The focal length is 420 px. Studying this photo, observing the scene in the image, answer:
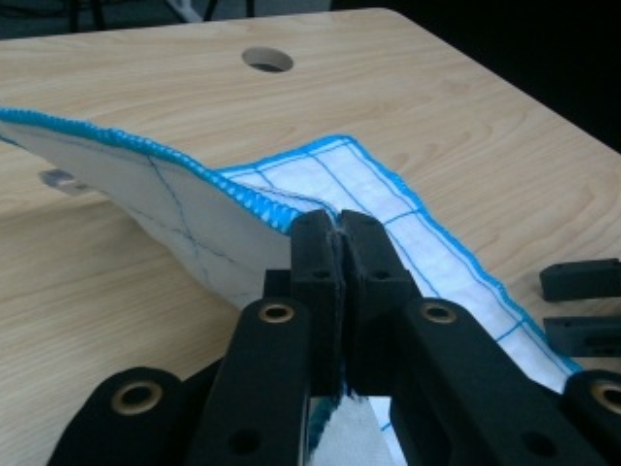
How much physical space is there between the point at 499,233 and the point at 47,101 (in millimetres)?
335

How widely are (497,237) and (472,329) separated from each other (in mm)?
251

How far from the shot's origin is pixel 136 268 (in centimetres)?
21.8

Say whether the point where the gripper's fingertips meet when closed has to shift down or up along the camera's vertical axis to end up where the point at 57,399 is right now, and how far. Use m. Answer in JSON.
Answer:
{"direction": "down", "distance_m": 0.061}

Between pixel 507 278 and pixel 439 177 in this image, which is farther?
pixel 439 177

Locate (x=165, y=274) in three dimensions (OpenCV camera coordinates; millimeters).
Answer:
(-77, 22, 220)

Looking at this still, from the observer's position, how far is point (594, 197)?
0.359m

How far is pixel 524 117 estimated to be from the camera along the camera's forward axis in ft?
1.419

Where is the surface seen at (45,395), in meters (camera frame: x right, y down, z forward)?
(-0.110, 0.067, 0.169)

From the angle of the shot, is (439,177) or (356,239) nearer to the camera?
(356,239)

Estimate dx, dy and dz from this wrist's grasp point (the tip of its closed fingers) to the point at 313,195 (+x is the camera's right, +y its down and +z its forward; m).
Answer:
(-0.003, -0.033, 0.170)

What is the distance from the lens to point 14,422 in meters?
0.160

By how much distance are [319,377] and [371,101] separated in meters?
0.345

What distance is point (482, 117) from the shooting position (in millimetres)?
411

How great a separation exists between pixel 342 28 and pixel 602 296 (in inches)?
15.25

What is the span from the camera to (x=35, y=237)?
21.7 cm

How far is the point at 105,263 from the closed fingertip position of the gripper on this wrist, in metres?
0.152

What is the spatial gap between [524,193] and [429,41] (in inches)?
10.51

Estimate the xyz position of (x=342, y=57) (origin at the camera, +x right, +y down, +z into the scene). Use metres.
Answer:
(0.033, -0.182, 0.438)

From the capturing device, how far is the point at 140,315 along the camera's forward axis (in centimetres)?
20.1

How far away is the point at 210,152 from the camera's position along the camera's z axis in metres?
0.293

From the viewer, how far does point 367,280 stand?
78mm

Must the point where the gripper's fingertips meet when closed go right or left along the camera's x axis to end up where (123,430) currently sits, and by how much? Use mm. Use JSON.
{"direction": "left", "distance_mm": 28}

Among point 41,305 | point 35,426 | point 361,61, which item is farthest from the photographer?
point 361,61

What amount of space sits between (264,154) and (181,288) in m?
0.128

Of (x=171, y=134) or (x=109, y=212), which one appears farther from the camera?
(x=171, y=134)

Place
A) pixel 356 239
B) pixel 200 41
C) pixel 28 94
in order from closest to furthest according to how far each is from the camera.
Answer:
pixel 356 239, pixel 28 94, pixel 200 41
